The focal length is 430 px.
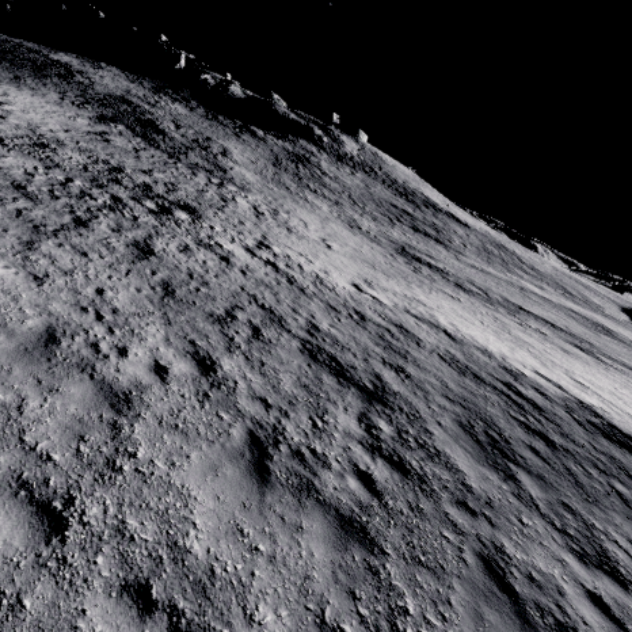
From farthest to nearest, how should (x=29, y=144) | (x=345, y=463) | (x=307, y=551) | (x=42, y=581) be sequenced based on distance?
(x=29, y=144) > (x=345, y=463) > (x=307, y=551) > (x=42, y=581)

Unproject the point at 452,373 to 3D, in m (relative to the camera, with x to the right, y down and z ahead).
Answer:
(4.15, 1.77, 13.76)

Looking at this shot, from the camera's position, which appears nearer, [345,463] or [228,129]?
[345,463]

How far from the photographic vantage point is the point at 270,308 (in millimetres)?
12510

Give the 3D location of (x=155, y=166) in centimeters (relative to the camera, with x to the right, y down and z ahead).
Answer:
(-1037, -965, 2712)

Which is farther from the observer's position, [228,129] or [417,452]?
[228,129]

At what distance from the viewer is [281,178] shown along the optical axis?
43.5 metres

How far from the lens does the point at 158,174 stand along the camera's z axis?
25286 millimetres

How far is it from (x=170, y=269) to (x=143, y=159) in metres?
19.2

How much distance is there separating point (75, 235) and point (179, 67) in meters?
69.6

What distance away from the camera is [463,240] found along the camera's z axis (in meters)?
57.3

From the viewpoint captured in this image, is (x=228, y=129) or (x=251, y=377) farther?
(x=228, y=129)

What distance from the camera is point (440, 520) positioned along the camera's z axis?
24.4 feet

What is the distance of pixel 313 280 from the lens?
1751 cm

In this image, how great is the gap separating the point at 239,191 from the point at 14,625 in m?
29.2

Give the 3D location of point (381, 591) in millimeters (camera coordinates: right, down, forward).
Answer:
(841, 3600, 5768)

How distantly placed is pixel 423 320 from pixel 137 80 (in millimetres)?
58046

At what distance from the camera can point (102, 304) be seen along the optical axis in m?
8.90

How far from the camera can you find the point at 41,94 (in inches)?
1332

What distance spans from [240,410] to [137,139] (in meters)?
32.9

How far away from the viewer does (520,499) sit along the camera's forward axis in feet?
29.7

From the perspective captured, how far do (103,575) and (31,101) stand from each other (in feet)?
122

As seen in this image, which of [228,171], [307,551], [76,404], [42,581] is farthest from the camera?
[228,171]
